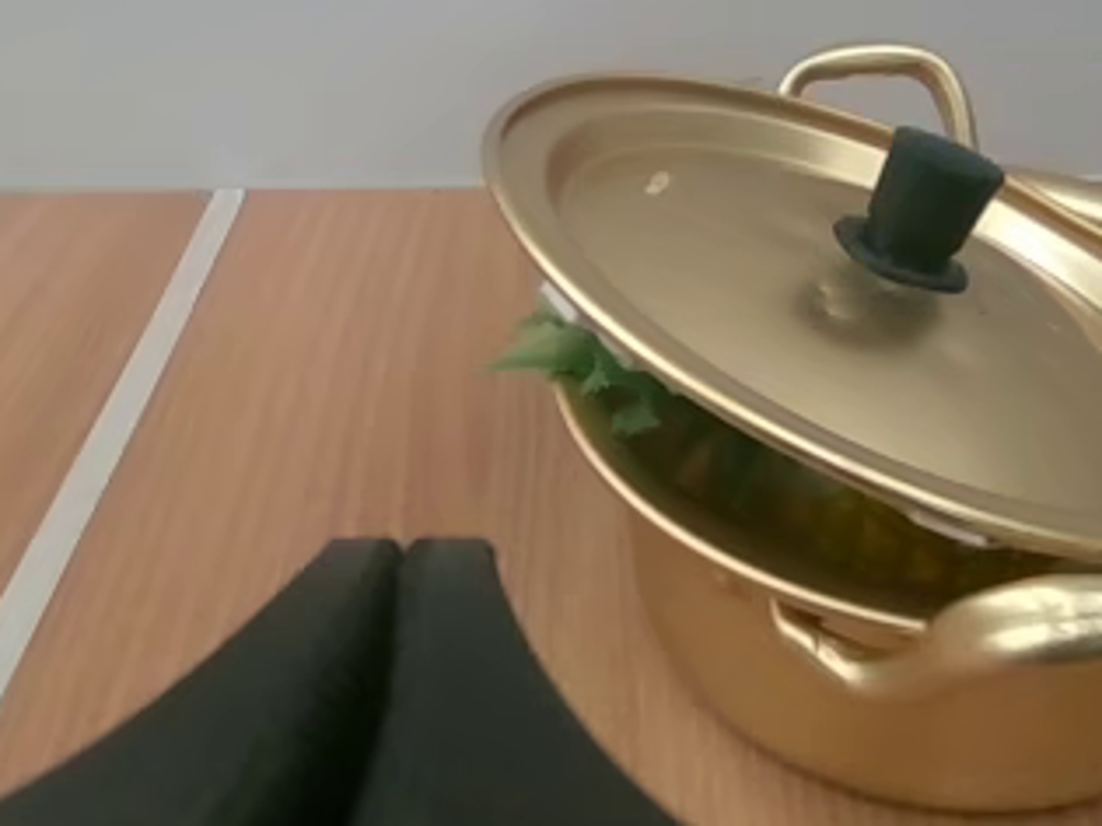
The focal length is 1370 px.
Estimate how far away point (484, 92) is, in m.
0.475
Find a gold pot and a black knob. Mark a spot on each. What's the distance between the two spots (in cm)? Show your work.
Gold pot: pixel (1061, 659), depth ≈ 18.6 cm
Black knob: pixel (935, 187), depth ≈ 25.3 cm
Offset in the image plane ≈ 6.8 cm
Depth offset = 25.3 - 18.6 = 6.7 cm
Distance = √(offset in the image plane² + depth offset²) = √(6.8² + 6.7²) = 9.5 cm
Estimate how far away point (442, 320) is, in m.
0.421
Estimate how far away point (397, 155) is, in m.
0.490
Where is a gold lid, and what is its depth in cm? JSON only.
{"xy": [1068, 407], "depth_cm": 25.0}
